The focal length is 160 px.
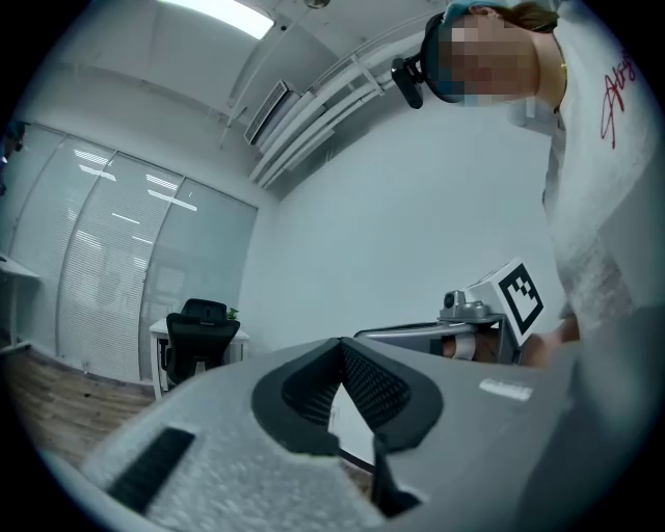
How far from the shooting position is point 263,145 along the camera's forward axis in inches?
65.05

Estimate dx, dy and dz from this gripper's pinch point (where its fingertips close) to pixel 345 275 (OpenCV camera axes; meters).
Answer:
(0.071, 0.024, 1.019)

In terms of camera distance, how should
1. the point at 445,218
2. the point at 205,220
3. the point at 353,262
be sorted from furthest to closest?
the point at 205,220, the point at 353,262, the point at 445,218

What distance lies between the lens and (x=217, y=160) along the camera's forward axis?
67.40 inches

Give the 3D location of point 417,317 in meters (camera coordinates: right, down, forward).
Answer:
(0.434, 0.276, 0.747)

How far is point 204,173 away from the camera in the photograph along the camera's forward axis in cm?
158.4

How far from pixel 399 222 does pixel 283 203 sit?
1918mm

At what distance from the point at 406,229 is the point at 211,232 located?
7.121ft

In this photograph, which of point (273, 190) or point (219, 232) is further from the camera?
point (273, 190)

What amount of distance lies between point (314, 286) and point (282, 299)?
51.0 centimetres

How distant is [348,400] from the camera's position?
809 mm

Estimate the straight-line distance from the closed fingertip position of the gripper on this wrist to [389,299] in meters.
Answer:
0.837

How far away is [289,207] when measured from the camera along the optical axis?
2068 millimetres

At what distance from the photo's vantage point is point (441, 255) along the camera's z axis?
29.20 inches

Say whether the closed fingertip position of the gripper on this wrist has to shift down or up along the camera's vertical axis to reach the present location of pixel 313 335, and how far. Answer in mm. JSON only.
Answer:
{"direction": "down", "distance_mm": 503}

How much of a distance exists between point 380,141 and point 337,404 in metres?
2.207

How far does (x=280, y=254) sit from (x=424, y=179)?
5.468 ft

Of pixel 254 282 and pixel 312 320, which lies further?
pixel 254 282

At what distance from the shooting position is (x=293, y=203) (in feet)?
6.631

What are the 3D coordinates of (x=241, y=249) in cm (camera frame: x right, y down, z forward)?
(-127.6, -21.1, 196.1)

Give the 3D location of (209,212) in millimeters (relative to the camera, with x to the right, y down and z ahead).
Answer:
(-1629, -688, 1665)

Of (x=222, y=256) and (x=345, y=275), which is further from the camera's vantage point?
(x=222, y=256)

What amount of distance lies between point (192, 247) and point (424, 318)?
7.687 feet

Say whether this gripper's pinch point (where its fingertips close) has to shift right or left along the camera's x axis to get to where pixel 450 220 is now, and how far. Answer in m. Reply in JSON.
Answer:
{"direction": "right", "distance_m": 0.635}

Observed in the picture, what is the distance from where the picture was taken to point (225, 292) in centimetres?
173.9

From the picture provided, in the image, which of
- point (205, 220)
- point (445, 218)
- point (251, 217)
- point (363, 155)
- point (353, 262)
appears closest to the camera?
point (445, 218)

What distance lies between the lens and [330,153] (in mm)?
1793
